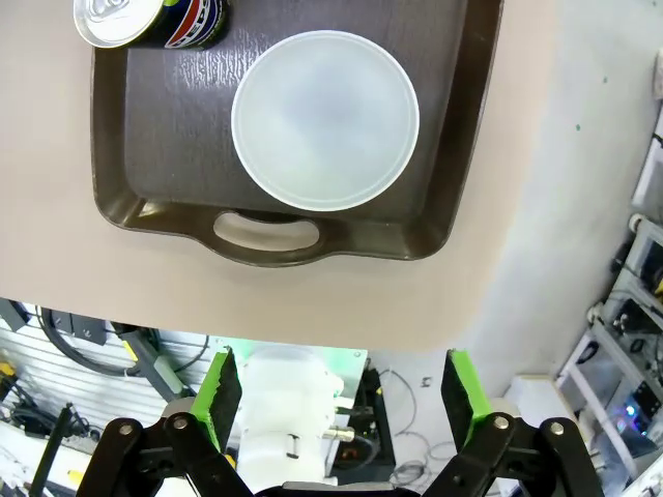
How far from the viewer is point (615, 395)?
186.5 centimetres

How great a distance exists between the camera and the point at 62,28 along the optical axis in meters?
0.21

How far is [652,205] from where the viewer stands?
1.32 metres

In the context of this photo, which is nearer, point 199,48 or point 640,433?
point 199,48

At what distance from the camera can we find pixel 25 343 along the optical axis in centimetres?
54.7

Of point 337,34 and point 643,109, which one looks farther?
point 643,109

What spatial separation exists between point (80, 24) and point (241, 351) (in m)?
0.50

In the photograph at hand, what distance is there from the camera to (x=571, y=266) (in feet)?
4.87

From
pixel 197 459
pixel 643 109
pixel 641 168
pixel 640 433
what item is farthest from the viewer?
pixel 640 433

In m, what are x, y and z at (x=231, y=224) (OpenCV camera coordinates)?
(-0.085, -0.027, 0.297)

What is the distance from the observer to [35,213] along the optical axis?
28.4 centimetres

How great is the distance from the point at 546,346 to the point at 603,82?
1310 millimetres

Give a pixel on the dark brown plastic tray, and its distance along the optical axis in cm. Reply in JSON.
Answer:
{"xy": [436, 222], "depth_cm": 29.3}

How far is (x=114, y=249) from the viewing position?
1.012 feet

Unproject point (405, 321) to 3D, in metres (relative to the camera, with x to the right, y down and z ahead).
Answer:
(0.068, 0.064, 0.365)

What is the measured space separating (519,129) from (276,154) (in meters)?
0.20

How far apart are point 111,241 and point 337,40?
0.26 meters

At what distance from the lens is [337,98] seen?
254 millimetres
